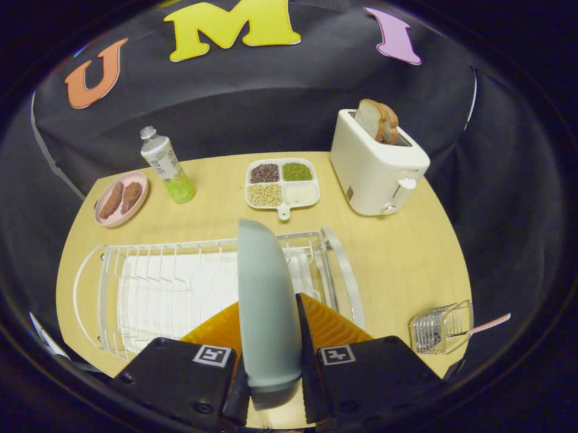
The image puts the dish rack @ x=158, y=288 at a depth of twenty-eight centimetres.
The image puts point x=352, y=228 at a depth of thirty-nine centimetres.
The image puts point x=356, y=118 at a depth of thirty-five centimetres.
